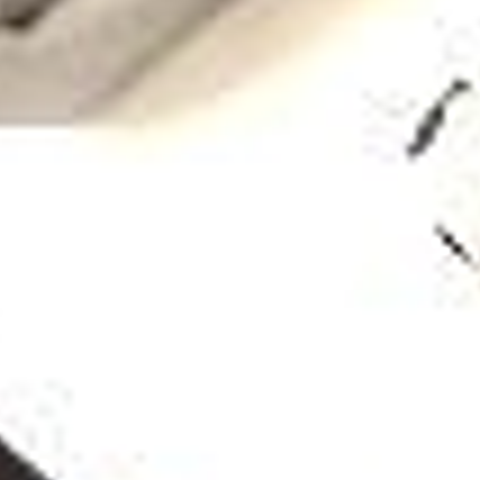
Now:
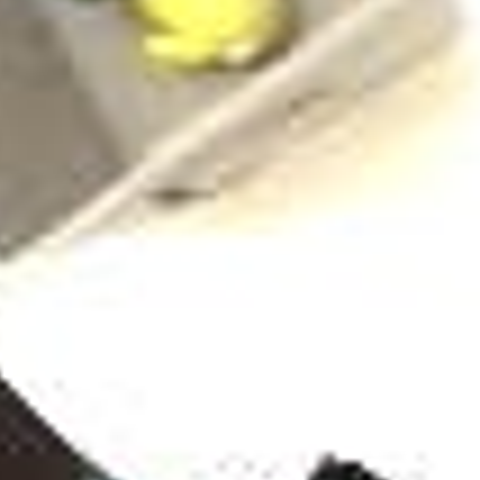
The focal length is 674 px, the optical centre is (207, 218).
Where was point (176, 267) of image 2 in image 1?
[94, 198]
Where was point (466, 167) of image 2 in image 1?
[454, 15]
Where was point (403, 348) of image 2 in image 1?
[385, 282]
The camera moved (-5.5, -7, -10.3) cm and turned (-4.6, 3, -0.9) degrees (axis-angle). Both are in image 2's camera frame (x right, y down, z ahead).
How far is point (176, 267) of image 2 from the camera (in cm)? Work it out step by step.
Same point in image 1: (94, 198)
Lens distortion: small
With the camera's turn undone = (94, 198) rotated by (4.6, -3, 0.9) degrees = (57, 141)
Shift in y = 141 − 267 = -126 px
Pixels from centre = 141 − 218 = -77 px
Depth = (focal length × move down − pixels from centre × move ahead) ÷ shift = (674 × (-7) − (-77) × (-10.3)) ÷ (-126) = (-4718 − 793.1) ÷ (-126) = -5511.1 ÷ (-126) = 43.7 cm
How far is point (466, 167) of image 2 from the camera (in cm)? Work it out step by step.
Same point in image 1: (454, 15)
Lens distortion: too large to triangulate
Depth ≈ 35.0 cm
